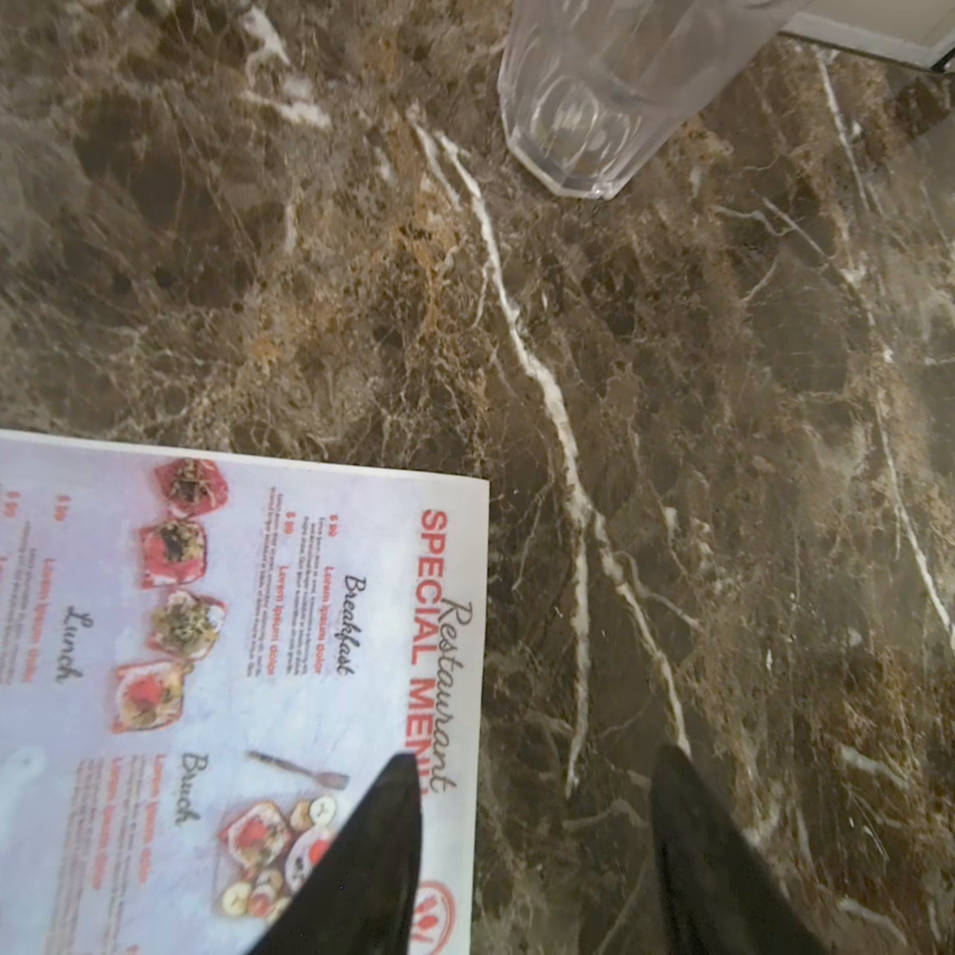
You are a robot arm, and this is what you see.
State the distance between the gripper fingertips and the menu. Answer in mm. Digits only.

122

